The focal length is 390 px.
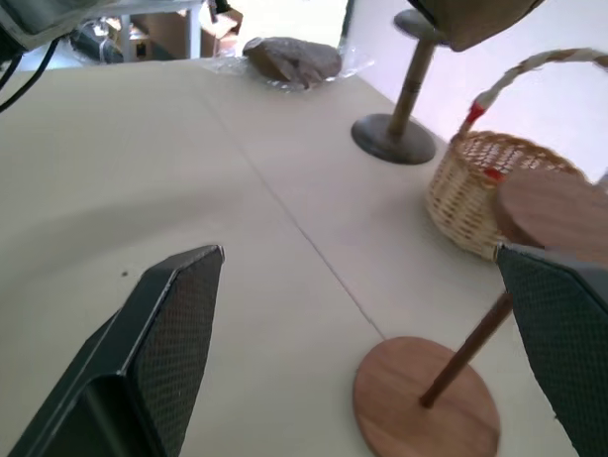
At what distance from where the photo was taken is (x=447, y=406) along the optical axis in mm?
365

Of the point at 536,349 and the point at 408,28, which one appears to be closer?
the point at 536,349

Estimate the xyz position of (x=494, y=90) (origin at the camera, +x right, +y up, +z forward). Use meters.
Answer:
(0.238, 0.172, 0.485)

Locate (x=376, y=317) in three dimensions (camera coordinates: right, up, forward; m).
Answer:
(0.081, -0.099, 0.434)

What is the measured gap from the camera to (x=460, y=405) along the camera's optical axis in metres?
0.37

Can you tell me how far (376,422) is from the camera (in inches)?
13.58

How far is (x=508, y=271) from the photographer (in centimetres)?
10.1

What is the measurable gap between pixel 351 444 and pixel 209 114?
552mm

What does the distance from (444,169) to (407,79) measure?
193 mm

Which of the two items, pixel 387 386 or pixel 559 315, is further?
pixel 387 386

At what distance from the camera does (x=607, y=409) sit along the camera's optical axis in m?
0.07

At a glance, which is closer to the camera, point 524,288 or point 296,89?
point 524,288

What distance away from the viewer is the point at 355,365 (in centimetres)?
39.1

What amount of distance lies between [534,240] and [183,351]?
0.18 m

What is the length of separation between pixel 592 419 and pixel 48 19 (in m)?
0.34

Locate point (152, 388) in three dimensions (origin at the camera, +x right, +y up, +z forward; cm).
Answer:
(-2.4, -2.5, 6.2)

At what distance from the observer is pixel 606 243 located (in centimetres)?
19.1

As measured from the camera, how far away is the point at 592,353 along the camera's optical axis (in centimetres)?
6.7

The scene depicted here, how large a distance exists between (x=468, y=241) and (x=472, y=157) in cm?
15.2

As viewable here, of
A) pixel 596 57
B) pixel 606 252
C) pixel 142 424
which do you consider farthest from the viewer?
pixel 596 57

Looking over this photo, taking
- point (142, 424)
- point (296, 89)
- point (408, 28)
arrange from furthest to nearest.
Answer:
1. point (296, 89)
2. point (408, 28)
3. point (142, 424)

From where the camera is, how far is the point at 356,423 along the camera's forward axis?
1.142 ft
